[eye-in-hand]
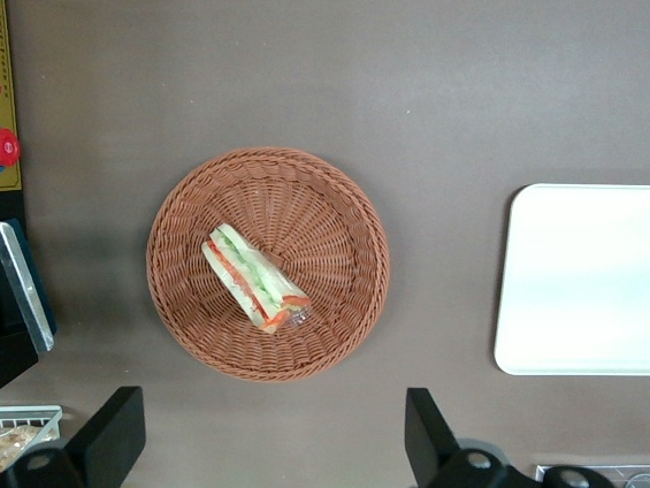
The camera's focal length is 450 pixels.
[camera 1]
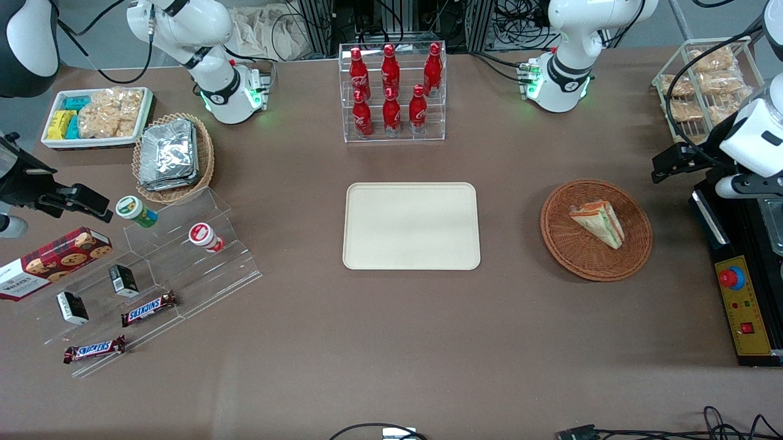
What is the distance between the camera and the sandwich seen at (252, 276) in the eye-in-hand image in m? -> Approximately 0.500 m
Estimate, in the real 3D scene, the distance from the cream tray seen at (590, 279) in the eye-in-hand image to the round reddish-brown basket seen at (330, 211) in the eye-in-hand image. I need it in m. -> Approximately 0.365 m
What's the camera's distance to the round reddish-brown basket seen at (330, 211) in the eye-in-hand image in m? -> Approximately 0.566 m
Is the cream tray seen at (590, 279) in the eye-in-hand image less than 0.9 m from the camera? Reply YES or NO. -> YES
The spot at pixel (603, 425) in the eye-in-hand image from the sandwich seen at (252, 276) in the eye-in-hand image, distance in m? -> Approximately 0.565 m
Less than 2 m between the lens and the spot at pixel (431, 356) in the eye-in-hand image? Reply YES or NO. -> YES
